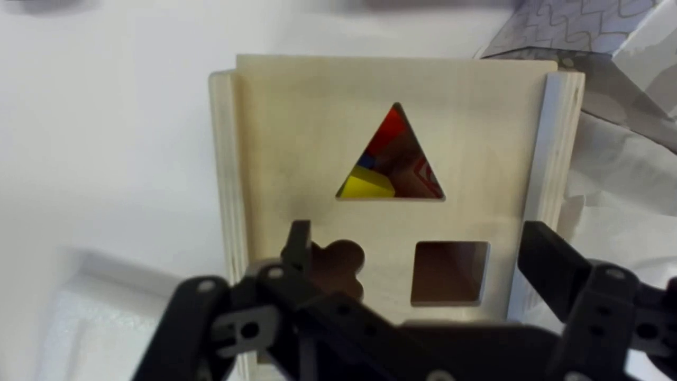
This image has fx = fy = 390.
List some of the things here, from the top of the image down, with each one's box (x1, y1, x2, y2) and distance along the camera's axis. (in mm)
- patterned cardboard box: [483, 0, 677, 150], 159 mm
- wooden shape sorter box: [210, 55, 584, 324], 159 mm

